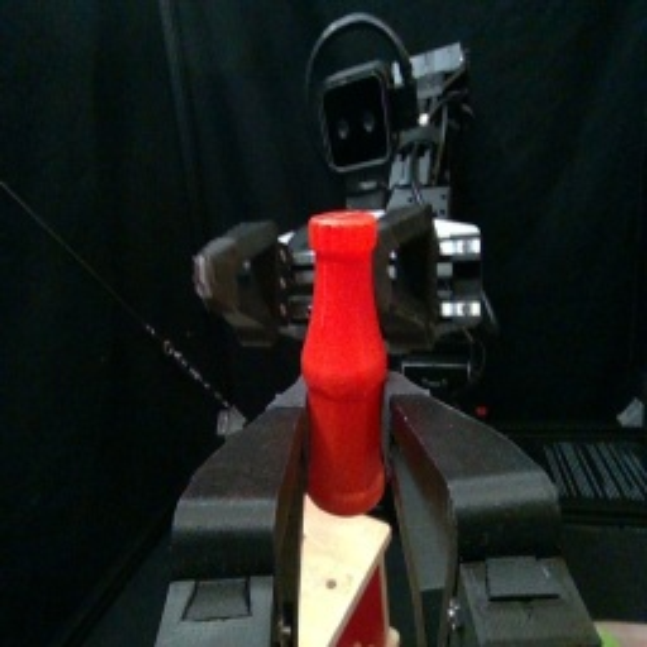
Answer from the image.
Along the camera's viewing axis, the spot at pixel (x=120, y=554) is 513 millimeters out.
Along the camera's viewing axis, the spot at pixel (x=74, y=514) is 455 millimeters out.
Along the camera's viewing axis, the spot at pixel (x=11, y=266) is 396 millimeters out.
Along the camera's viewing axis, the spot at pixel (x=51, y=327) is 434 millimeters out.
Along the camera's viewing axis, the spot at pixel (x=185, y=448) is 641 millimeters out.
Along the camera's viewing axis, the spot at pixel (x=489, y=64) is 532 millimeters out.
